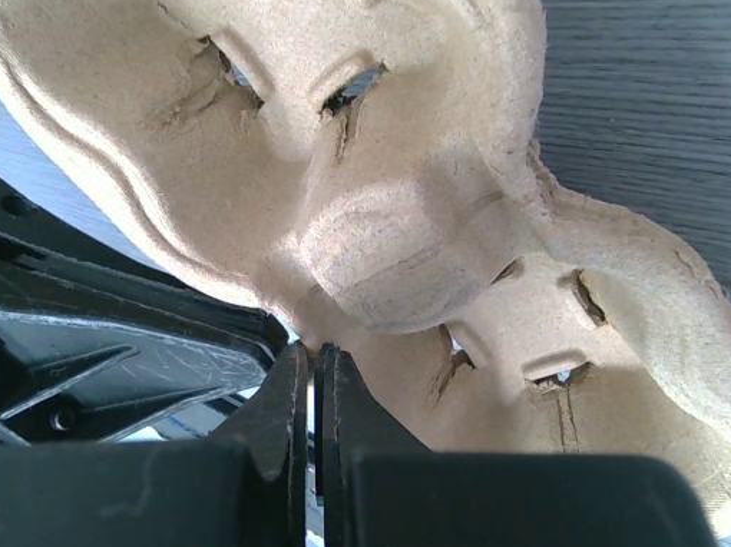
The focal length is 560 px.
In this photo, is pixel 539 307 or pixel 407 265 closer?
pixel 407 265

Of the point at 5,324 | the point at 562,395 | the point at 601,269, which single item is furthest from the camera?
the point at 562,395

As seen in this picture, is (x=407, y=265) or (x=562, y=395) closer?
(x=407, y=265)

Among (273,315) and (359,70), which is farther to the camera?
(273,315)

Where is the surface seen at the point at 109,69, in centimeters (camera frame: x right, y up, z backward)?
(-5.8, 4.7, -12.5)

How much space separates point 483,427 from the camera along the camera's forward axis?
0.577ft

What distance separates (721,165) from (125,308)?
0.153 m

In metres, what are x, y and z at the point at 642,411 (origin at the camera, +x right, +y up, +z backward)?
(0.074, -0.037, -0.152)

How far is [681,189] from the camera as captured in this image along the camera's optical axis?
0.151 m

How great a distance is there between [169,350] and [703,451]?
0.442ft

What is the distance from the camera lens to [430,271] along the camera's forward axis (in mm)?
122

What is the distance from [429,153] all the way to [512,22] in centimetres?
2.8

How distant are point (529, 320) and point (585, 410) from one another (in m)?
0.032

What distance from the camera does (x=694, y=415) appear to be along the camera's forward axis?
0.128 m

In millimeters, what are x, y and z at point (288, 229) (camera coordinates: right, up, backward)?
(-19, 11, -136)

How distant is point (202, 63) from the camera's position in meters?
0.136

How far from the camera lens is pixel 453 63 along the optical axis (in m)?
0.109

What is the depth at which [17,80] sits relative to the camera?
4.53 inches

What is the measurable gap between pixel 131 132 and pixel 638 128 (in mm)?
126

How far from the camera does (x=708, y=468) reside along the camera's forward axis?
0.451ft

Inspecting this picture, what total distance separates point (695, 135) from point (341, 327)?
9.9 cm

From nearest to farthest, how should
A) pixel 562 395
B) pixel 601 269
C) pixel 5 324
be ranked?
pixel 601 269 → pixel 5 324 → pixel 562 395

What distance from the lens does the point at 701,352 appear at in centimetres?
11.7
